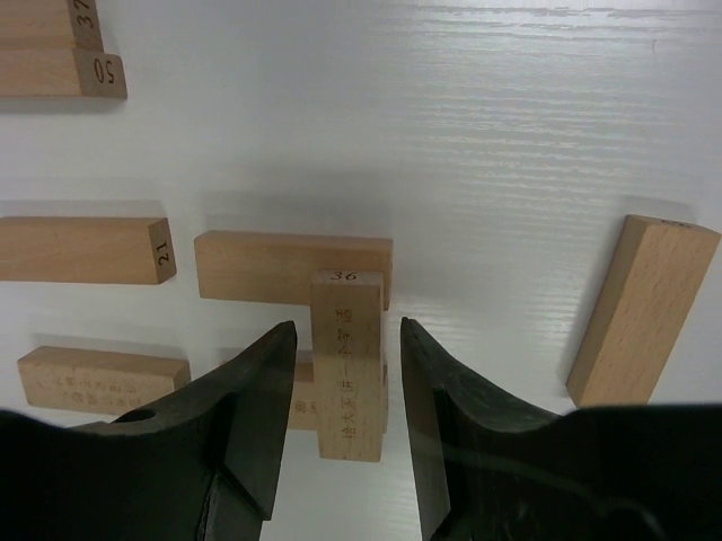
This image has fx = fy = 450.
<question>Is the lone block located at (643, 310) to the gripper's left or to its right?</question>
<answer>right</answer>
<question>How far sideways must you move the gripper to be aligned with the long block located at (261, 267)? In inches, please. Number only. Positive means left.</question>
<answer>1.3</answer>
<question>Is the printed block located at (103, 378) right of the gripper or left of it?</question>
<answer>left</answer>
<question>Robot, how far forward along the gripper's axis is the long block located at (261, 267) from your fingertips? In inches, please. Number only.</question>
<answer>1.1</answer>
